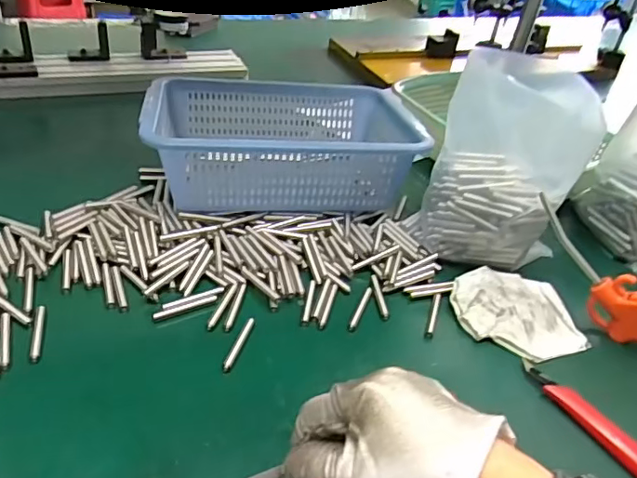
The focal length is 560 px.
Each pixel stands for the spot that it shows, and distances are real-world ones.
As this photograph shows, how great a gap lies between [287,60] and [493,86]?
2.243 feet

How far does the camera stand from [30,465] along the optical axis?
37.1 cm

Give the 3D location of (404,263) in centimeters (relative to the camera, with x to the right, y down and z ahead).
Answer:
(9.1, 2.6, 58.7)

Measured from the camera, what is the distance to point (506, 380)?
476mm

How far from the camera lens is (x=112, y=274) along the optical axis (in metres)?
0.519

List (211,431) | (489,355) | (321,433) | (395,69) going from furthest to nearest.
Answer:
(395,69)
(489,355)
(211,431)
(321,433)

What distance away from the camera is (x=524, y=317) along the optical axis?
52.5cm

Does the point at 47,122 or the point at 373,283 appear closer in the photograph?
the point at 373,283

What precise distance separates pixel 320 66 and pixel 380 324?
2.433 feet

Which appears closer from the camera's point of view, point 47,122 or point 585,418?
point 585,418

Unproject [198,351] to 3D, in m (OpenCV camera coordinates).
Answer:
(-0.100, 0.093, 0.462)

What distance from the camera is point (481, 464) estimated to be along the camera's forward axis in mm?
260

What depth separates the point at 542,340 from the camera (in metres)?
0.509

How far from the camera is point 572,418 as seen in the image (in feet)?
1.452

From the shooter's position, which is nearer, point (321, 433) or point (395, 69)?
point (321, 433)

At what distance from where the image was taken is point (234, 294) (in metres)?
0.517

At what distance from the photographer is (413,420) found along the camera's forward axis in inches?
10.98

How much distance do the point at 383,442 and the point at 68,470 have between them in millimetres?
227

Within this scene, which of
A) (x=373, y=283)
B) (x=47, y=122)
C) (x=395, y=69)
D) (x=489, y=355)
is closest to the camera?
(x=489, y=355)

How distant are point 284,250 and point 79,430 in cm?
25.4

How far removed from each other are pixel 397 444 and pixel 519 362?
0.832 feet

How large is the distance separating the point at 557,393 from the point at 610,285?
4.92 inches

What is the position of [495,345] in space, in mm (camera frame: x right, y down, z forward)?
(160, 97, 503)
